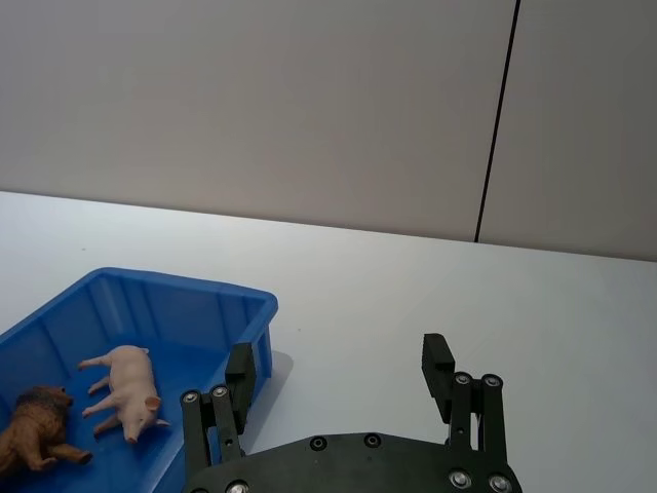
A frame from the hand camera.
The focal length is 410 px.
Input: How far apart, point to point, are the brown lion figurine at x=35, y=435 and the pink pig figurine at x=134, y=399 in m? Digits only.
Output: 0.061
